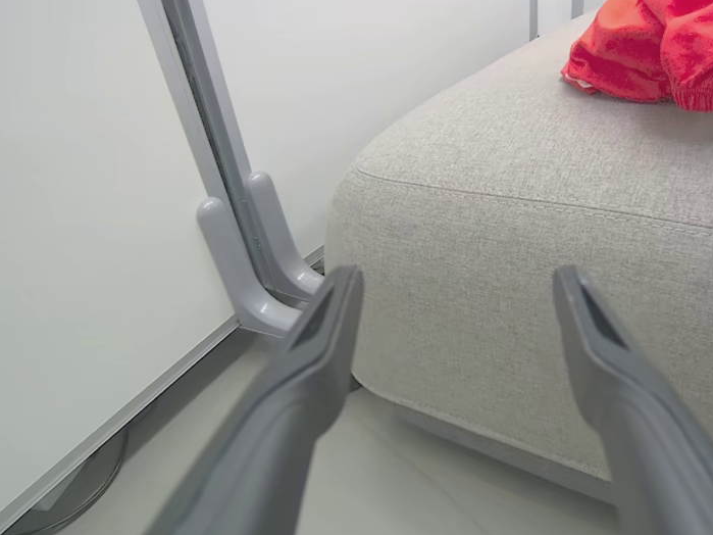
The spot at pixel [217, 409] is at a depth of 0.708 meters.
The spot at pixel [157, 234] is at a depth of 0.617 meters.
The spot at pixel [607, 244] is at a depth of 0.284 meters.
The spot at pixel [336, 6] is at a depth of 0.746 meters.
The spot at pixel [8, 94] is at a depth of 0.479 meters.
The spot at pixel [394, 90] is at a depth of 0.904 meters.
